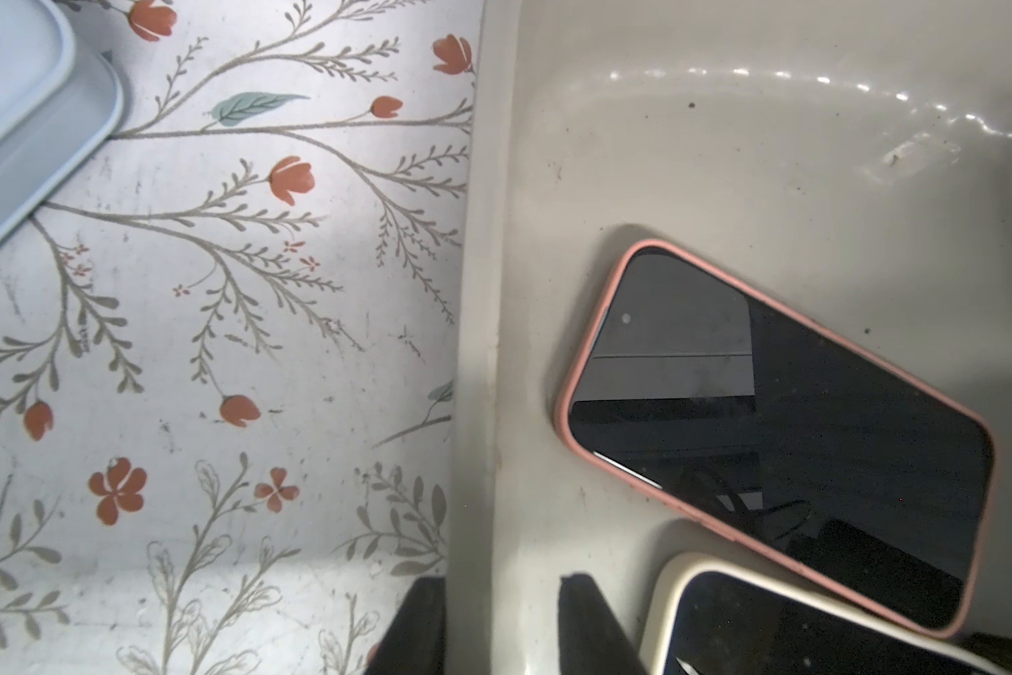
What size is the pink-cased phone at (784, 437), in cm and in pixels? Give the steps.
Real size ≈ 14.2 cm
Opposite edges: (588, 329), (978, 544)
Size in pixels = √((978 − 588)² + (544 − 329)²) = 445 px
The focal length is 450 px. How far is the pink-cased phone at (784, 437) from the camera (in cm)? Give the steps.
Distance from the camera = focal length × real size / size in pixels = 450 × 14.2 / 445 = 14.4 cm
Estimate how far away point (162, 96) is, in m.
0.15
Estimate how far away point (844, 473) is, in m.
0.14
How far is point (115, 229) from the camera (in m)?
0.15
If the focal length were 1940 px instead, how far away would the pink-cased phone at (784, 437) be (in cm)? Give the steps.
Distance from the camera = focal length × real size / size in pixels = 1940 × 14.2 / 445 = 61.9 cm
